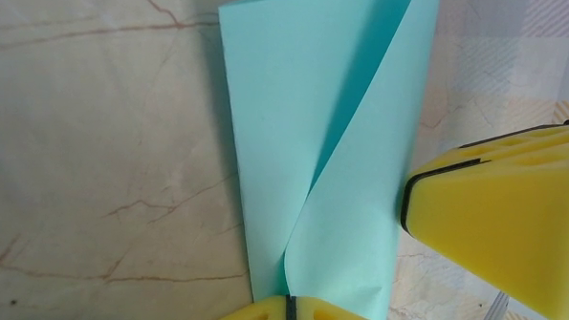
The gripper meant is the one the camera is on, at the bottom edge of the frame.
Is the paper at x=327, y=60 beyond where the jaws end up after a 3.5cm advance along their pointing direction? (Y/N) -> N
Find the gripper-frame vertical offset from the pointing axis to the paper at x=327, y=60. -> 5.9cm up
